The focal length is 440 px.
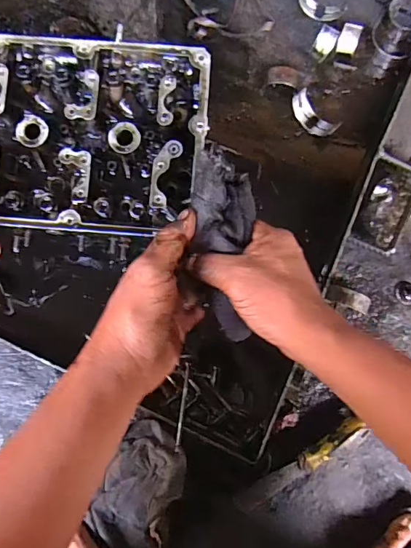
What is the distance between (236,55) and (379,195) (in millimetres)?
292

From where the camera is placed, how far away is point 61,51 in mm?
531

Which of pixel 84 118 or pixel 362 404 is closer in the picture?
pixel 362 404

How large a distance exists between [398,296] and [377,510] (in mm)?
275

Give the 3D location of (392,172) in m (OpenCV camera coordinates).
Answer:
(0.262, -0.143, 0.613)

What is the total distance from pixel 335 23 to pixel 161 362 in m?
0.580

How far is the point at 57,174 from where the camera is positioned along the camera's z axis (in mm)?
536

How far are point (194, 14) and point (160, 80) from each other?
0.226 metres

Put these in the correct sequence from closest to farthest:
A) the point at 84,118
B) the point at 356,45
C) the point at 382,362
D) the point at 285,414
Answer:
the point at 382,362 → the point at 84,118 → the point at 285,414 → the point at 356,45

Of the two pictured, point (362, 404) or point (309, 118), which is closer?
point (362, 404)

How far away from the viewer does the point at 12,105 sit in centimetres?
53.1

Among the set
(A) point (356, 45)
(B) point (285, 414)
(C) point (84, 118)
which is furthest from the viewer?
(A) point (356, 45)

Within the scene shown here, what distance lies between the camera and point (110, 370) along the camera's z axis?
27.6cm

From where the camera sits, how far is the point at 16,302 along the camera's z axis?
610 mm

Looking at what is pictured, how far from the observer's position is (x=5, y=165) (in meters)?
0.526

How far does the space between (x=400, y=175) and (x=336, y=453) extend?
1.259 feet

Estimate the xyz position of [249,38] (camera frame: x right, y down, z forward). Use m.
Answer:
(0.065, -0.349, 0.646)

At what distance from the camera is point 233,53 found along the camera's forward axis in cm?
64.3

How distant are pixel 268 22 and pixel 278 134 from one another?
15.8cm

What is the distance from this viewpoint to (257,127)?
625 mm

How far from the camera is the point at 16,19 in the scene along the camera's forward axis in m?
0.654

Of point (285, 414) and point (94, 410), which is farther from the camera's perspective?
point (285, 414)

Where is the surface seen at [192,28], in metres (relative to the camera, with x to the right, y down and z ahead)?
(-0.019, -0.363, 0.642)
